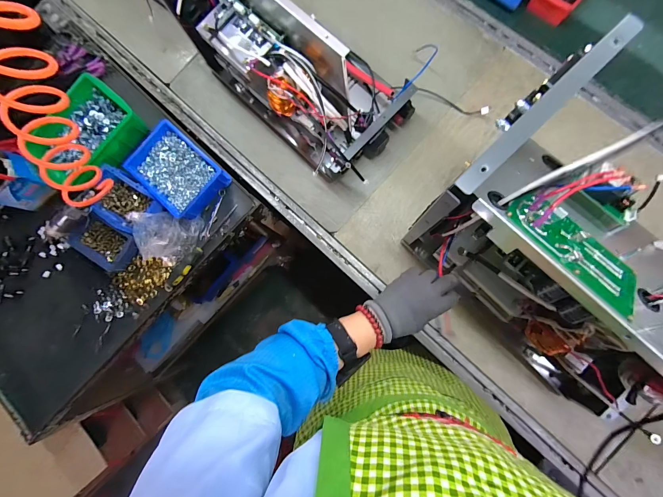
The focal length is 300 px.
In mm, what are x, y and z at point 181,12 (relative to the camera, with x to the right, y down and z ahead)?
(-294, -460, 580)

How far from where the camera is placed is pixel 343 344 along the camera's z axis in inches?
15.59

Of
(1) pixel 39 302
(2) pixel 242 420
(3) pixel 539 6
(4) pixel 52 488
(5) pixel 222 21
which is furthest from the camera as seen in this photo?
(4) pixel 52 488

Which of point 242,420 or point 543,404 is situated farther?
point 543,404

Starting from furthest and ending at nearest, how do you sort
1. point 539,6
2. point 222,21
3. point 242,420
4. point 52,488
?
point 52,488 > point 539,6 > point 222,21 > point 242,420

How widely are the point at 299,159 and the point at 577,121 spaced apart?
618mm

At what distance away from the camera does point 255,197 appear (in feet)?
2.359

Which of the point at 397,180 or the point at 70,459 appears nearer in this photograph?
the point at 397,180

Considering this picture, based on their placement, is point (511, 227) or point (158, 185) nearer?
point (511, 227)

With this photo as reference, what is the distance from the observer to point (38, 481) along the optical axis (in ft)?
3.033

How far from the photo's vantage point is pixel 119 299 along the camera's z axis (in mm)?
703

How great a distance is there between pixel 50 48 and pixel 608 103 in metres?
1.365

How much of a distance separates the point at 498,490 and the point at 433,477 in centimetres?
4.6

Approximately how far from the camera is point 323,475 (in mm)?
204

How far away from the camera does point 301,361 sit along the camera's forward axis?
36.0 centimetres

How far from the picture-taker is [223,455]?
233 millimetres

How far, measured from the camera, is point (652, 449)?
21.63 inches

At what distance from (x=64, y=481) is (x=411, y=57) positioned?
1.624m

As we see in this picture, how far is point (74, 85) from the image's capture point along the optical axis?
0.724 meters

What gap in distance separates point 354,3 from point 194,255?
0.728m

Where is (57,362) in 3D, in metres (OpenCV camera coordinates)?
(-0.682, 0.284, 0.739)

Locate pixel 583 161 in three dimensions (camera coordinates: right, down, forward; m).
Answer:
(0.264, -0.091, 0.313)

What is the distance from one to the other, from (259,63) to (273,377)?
1.824ft
